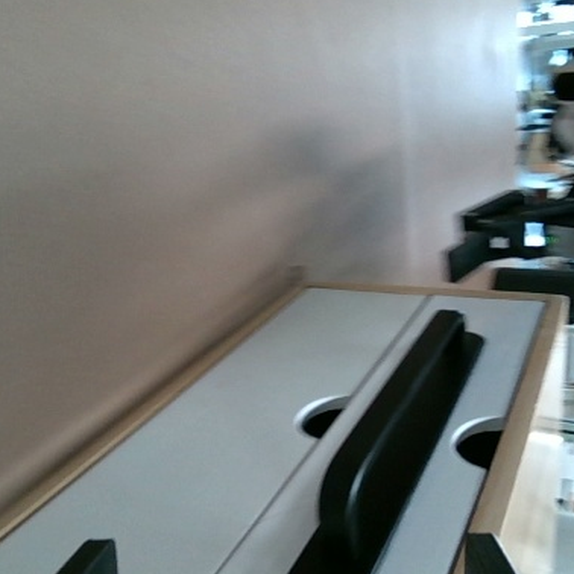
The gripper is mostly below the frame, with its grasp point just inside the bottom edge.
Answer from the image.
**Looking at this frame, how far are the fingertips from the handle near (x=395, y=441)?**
10.4cm

